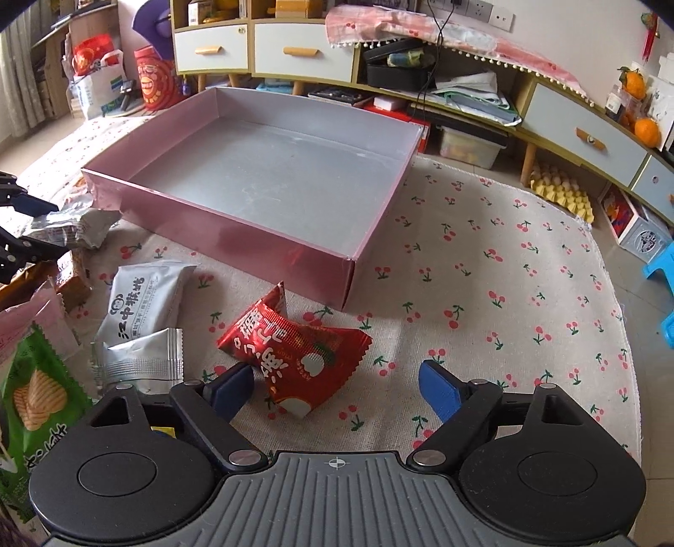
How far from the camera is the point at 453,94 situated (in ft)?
2.491

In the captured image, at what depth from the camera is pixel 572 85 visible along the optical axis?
578 mm

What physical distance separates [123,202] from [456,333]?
257 millimetres

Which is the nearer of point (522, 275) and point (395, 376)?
point (395, 376)

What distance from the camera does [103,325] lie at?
0.147 meters

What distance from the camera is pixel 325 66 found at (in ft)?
2.701

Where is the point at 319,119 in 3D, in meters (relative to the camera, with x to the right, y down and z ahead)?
(-0.020, -0.178, 0.294)

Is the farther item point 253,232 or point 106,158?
point 106,158

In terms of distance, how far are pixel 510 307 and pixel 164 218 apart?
247mm

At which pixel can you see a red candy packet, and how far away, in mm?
(295, 354), 136 mm

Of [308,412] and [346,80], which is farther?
[346,80]

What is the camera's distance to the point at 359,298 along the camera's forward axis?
7.60 inches

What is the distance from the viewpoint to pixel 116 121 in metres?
0.351

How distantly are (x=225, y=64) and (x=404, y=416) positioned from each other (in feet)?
4.113

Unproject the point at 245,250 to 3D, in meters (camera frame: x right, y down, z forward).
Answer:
(-0.055, -0.023, 0.178)

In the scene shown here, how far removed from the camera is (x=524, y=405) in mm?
76

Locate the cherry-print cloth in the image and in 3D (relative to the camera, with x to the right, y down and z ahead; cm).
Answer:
[485,274], at (10.8, -1.2, 21.4)

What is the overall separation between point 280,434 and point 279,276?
0.090 m

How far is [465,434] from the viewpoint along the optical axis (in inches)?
2.51
